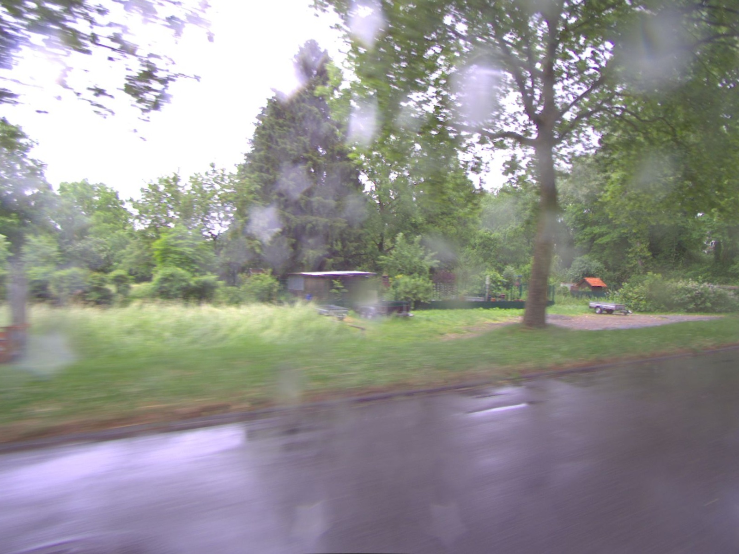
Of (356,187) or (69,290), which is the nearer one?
(69,290)

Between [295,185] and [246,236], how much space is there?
636 cm

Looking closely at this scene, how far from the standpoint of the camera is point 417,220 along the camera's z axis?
143 ft

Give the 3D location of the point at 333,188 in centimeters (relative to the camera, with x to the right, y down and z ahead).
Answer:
(-315, -738, 3934)

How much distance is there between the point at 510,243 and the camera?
2812 inches

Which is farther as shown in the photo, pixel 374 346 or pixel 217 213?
pixel 217 213

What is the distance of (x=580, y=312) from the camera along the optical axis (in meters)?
30.5

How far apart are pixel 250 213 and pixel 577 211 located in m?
51.4

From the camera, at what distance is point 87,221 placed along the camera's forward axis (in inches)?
2231

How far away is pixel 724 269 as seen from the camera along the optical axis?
53183 mm

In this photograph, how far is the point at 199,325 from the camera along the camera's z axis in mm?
15230

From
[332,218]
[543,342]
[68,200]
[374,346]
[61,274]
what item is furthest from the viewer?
[68,200]

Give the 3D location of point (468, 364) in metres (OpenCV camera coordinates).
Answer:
(1.48, 1.25, 6.85)

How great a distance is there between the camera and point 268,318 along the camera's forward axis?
17374 millimetres

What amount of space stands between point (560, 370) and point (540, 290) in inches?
199

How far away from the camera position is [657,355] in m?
9.57

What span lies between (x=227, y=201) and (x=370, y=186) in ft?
39.5

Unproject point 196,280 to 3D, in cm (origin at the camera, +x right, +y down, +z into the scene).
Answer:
(-926, 16, 2423)

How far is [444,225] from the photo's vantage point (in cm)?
4533

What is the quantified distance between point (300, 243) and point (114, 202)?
37084 mm

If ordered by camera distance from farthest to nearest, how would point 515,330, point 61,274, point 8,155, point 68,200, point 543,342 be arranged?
point 68,200, point 8,155, point 61,274, point 515,330, point 543,342

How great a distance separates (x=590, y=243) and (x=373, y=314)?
181ft

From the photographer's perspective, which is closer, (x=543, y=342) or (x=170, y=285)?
(x=543, y=342)
